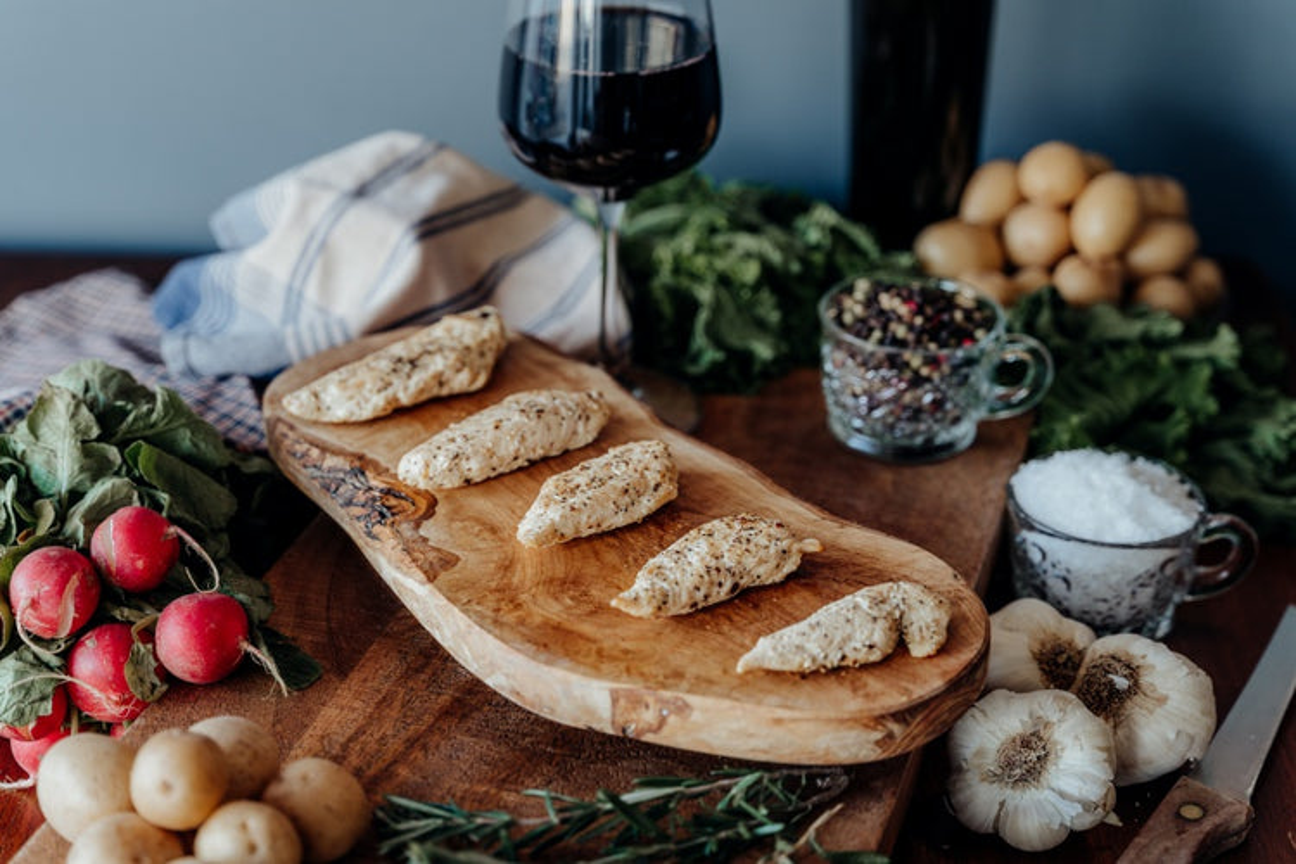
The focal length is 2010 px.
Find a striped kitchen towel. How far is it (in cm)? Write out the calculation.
Position in the image: (379, 260)
Edge pixels: (158, 291), (597, 239)
Apparent size = √((597 - 158)² + (291 - 239)²) = 442 px
Real size ≈ 25.4 cm
Depth = focal length · real size / apparent size = 2010 · 25.4 / 442 = 115.5 cm
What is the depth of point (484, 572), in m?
0.893
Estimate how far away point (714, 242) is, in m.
1.162
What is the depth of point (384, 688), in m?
0.898
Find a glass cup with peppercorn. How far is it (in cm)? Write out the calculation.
Position in the image: (921, 367)
Edge pixels: (821, 358), (1051, 377)
Apparent size = √((1051 - 821)² + (377 - 358)²) = 231 px
Real size ≈ 12.1 cm
Depth = focal length · real size / apparent size = 2010 · 12.1 / 231 = 105.3 cm
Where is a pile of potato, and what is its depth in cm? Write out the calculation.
Position in the image: (1073, 235)
Edge pixels: (928, 225), (1219, 266)
Apparent size = √((1219 - 928)² + (266 - 225)²) = 294 px
Real size ≈ 17.1 cm
Depth = focal length · real size / apparent size = 2010 · 17.1 / 294 = 116.9 cm
